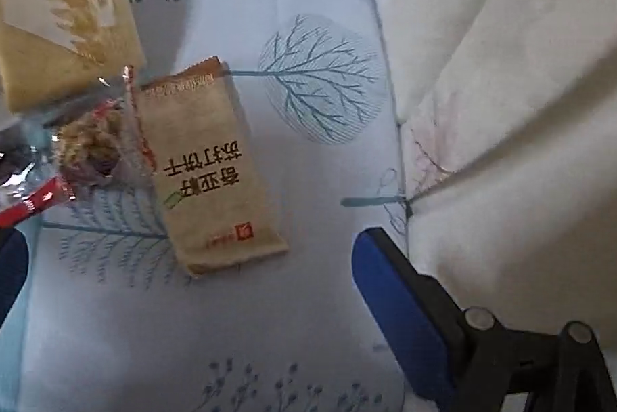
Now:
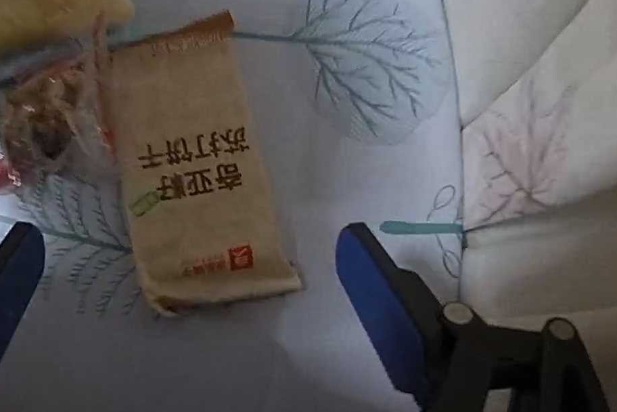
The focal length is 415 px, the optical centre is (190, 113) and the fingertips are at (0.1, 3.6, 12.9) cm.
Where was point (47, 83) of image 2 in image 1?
[94, 121]
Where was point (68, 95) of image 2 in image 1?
[111, 128]
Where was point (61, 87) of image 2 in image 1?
[105, 123]
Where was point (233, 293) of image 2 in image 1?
[242, 256]
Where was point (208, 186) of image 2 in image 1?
[215, 184]
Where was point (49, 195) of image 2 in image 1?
[96, 204]
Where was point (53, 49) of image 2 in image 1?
[91, 94]
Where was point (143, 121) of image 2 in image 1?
[163, 142]
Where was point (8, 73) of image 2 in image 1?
[57, 115]
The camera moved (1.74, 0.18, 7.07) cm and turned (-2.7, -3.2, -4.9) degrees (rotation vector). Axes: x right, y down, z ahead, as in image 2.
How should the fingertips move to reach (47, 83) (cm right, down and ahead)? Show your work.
In image 1: (94, 121)
Lens distortion: small
Corrected for the turn = (94, 121) rotated by (2.7, 3.2, 4.9) degrees = (119, 94)
Shift in x = 119 - 47 = 72 px
Pixels from centre = 119 - 190 = -71 px
Depth = (focal length × move right - pixels from centre × move ahead) / shift = (415 × 1.74 - (-71) × 7.07) / 72 = (722.1 - (-501.97)) / 72 = 1224.07 / 72 = 17.0 cm
Right of the camera ≈ -6.1 cm
Down from the camera ≈ -1.3 cm
Offset = (right, down, depth) - fingertips = (-6.1, -1.3, 17.0) - (0.1, 3.6, 12.9) = (-6.2, -4.9, 4.1) cm
If I closed now, would that point be between the fingertips? no
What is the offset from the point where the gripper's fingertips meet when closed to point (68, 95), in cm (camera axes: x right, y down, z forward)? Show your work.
In image 1: (111, 128)
Lens distortion: small
Corrected for the turn = (111, 128) rotated by (2.7, 3.2, 4.9) degrees = (135, 103)
Shift in x = 135 - 68 = 67 px
Pixels from centre = 135 - 190 = -55 px
Depth = (focal length × move right - pixels from centre × move ahead) / shift = (415 × 1.74 - (-55) × 7.07) / 67 = (722.1 - (-388.85)) / 67 = 1110.95 / 67 = 16.6 cm
Right of the camera = (x - centre x) × depth / focal length = (68 - 190) × 16.6 / 415 = -4.9 cm
Down from the camera = (y - centre y) × depth / focal length = (95 - 113) × 16.6 / 415 = -0.7 cm
Offset = (right, down, depth) - fingertips = (-4.9, -0.7, 16.6) - (0.1, 3.6, 12.9) = (-5.0, -4.3, 3.7) cm
If I closed now, would that point be between the fingertips? no
